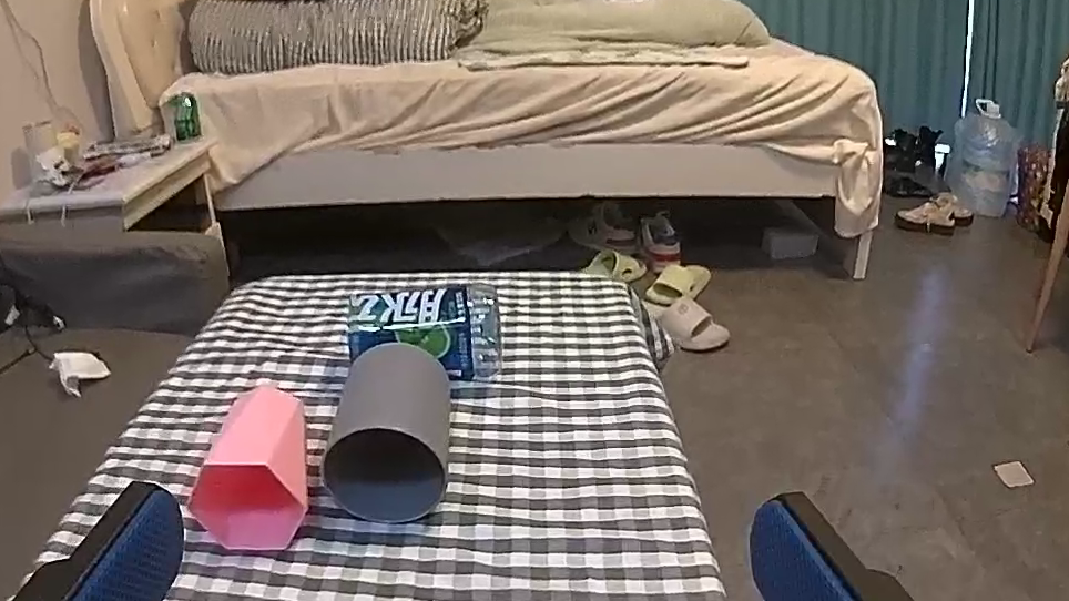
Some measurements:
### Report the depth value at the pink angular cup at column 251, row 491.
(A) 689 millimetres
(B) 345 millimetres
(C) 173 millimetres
(B)

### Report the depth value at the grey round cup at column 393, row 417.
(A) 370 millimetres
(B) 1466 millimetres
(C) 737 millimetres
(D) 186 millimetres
(A)

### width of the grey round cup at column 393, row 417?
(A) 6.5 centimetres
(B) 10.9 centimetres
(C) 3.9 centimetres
(A)

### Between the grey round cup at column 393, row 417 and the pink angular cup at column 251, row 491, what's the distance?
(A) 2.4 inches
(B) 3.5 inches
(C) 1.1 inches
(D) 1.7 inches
(B)

